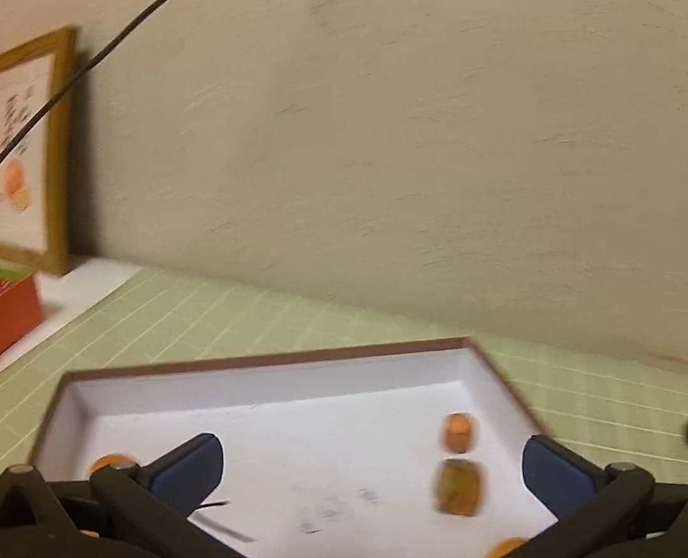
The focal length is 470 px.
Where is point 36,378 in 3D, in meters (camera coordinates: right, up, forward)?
(-0.287, -0.083, 0.356)

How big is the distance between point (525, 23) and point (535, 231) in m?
0.207

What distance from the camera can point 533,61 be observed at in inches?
14.78

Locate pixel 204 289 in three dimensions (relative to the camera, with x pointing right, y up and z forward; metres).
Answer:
(-0.160, -0.009, 0.517)

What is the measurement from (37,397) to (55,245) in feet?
0.969

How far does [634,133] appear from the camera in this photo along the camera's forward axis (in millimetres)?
363

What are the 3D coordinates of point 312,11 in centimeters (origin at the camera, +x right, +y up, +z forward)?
(-3.6, 27.8, 42.5)

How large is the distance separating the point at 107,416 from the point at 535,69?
477 mm

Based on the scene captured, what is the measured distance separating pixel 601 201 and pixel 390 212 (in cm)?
21.5

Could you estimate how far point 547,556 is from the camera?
5.7 cm

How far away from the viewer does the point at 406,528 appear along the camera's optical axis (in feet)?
0.810

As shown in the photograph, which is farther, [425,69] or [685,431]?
[425,69]

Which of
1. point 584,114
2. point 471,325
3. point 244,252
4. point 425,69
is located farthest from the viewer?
point 244,252

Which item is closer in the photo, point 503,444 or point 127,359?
point 503,444

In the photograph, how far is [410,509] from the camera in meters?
0.261

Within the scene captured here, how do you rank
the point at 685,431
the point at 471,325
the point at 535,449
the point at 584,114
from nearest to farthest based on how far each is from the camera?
the point at 535,449 < the point at 685,431 < the point at 584,114 < the point at 471,325

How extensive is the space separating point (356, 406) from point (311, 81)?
325mm

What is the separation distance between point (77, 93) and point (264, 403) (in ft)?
1.761

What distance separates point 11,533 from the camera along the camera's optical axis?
0.055 metres

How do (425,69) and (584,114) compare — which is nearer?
(584,114)

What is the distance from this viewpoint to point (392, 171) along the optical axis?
46.1 cm

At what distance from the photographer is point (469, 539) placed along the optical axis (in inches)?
9.39

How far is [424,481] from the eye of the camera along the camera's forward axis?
0.283 m
